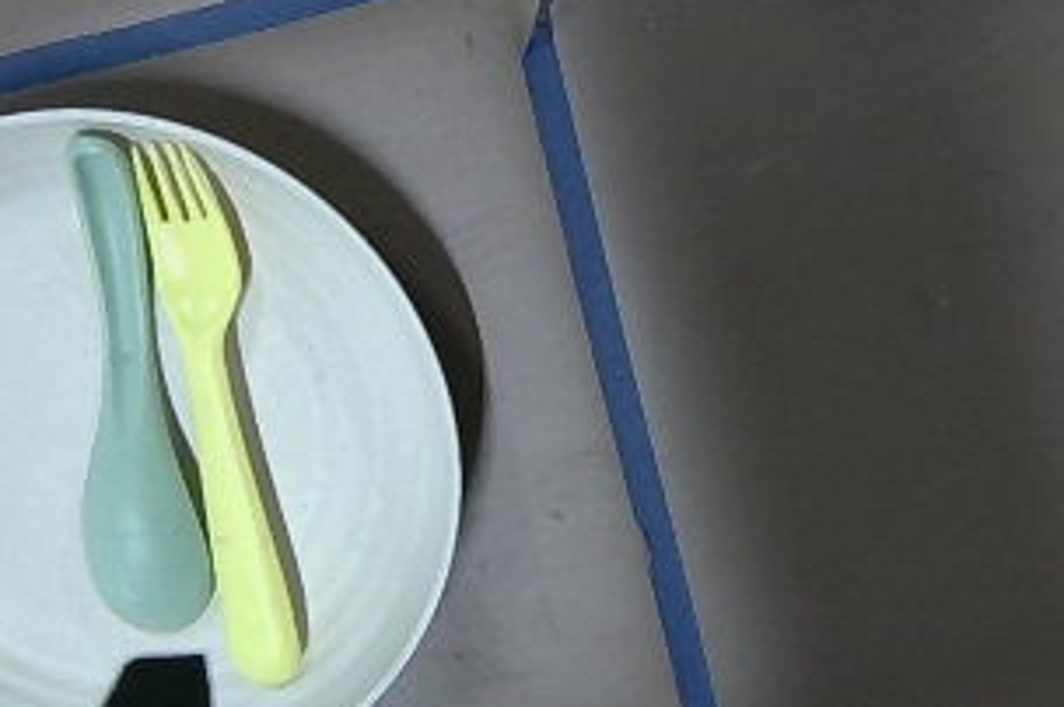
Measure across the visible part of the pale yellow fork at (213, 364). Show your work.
Real size ≈ 15.9 cm
Opposite edges: (174, 145), (272, 682)
Size in the image = √((272 - 174)² + (682 - 145)²) = 546 px
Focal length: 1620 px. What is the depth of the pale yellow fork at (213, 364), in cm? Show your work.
Depth = focal length × real size / size in the image = 1620 × 15.9 / 546 = 47.2 cm
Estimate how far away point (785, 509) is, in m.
0.46
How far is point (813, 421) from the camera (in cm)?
45.6
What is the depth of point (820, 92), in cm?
43.8
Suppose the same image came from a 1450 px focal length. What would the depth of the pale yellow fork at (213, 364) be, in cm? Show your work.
Depth = focal length × real size / size in the image = 1450 × 15.9 / 546 = 42.2 cm
